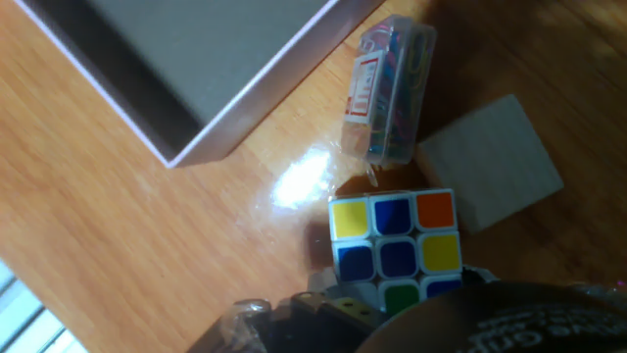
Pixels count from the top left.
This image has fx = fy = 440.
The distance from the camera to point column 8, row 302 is 0.29m.
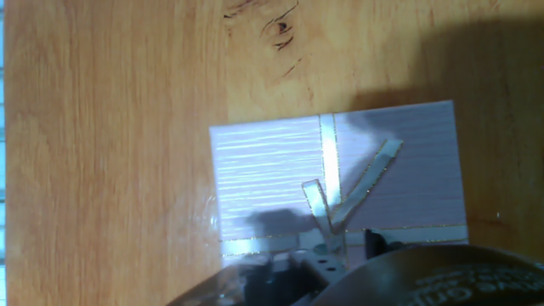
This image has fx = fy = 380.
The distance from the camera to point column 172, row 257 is 0.27m.
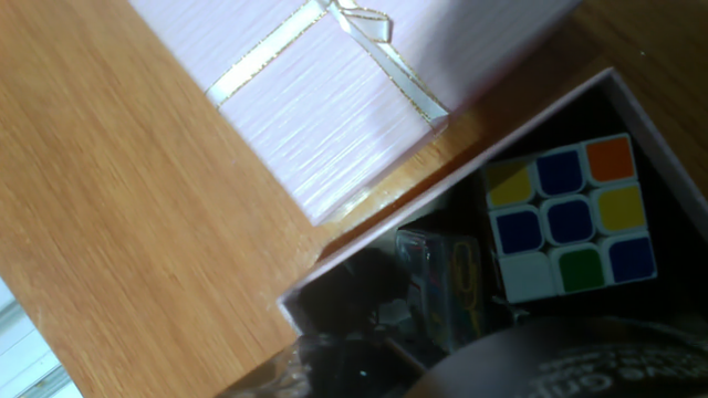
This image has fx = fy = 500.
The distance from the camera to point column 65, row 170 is 0.27m.
